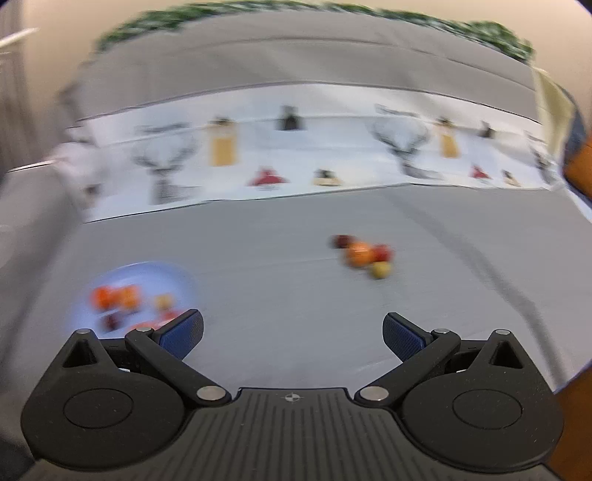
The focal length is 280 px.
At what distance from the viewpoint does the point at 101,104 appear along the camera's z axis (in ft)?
1.675

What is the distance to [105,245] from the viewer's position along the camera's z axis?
17.86 inches

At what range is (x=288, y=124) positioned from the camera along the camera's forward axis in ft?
2.005

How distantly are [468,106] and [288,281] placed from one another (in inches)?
28.86

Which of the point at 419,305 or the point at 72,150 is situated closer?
the point at 419,305

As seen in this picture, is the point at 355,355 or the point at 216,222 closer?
the point at 355,355

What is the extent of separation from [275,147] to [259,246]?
0.968 ft

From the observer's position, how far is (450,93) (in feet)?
1.982

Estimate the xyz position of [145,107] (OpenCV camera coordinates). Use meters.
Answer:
(-0.370, -0.350, 0.550)

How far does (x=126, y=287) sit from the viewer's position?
1.072ft

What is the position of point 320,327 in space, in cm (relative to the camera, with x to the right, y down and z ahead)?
(3.1, 9.5, 32.1)

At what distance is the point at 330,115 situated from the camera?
61.2cm

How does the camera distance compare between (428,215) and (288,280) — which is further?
(428,215)

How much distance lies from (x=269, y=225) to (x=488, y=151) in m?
0.713

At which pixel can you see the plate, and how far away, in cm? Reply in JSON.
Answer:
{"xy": [148, 272], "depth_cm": 37.2}

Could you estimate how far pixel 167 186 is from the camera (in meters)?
0.589

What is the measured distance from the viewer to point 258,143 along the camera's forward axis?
0.618 meters

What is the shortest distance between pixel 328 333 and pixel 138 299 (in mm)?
249
